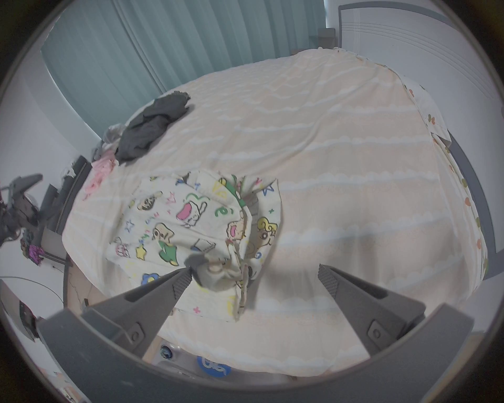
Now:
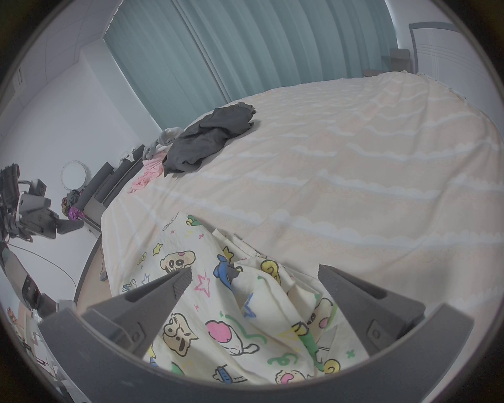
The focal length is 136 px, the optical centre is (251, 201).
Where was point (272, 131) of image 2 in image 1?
[204, 110]
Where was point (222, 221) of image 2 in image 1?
[176, 174]
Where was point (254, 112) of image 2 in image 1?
[189, 98]
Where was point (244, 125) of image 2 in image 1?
[181, 110]
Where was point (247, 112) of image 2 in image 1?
[182, 99]
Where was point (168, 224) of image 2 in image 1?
[135, 189]
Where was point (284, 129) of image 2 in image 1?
[213, 107]
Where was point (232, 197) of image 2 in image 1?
[179, 158]
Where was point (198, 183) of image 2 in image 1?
[151, 160]
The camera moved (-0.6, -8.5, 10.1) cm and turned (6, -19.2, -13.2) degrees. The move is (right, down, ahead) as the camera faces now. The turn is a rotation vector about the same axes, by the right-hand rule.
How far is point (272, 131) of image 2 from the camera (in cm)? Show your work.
In image 1: (204, 110)
Lens distortion: too large to triangulate
Depth by eye ≈ 34.8 cm
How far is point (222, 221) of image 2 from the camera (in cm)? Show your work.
In image 1: (176, 174)
Lens distortion: too large to triangulate
Depth by eye ≈ 21.0 cm
